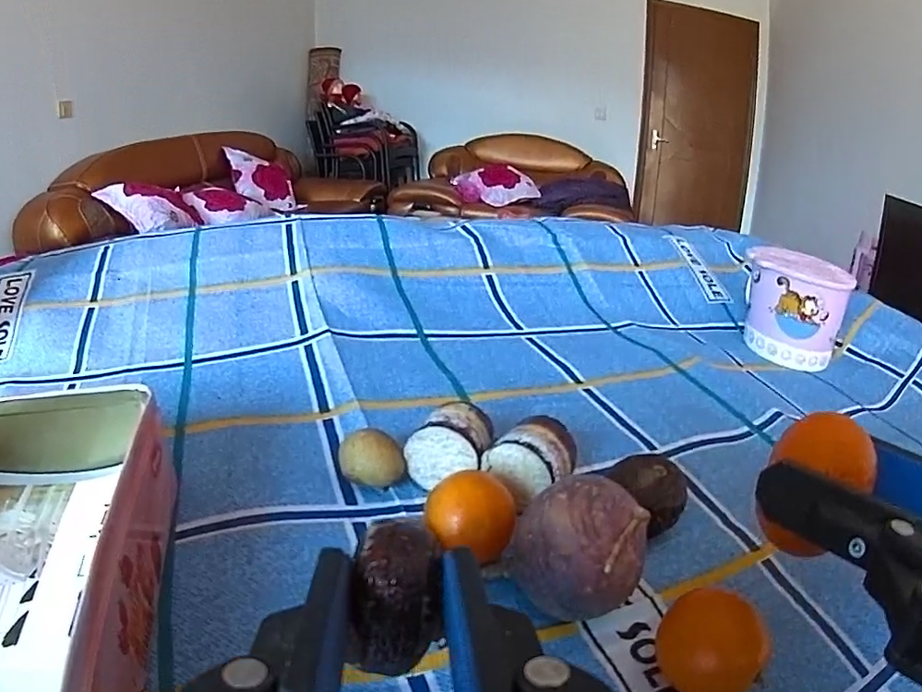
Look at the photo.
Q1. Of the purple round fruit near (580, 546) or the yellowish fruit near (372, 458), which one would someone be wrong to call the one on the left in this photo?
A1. the purple round fruit

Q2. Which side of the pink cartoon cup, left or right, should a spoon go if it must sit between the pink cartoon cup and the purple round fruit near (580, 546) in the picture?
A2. left

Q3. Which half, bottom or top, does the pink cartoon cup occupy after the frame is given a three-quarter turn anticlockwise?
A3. bottom

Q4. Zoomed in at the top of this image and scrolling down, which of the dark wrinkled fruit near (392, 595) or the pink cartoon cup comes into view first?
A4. the pink cartoon cup

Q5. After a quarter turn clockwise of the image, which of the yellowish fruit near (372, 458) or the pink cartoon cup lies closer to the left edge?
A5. the yellowish fruit

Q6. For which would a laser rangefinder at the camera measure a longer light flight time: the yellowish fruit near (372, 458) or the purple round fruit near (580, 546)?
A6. the yellowish fruit

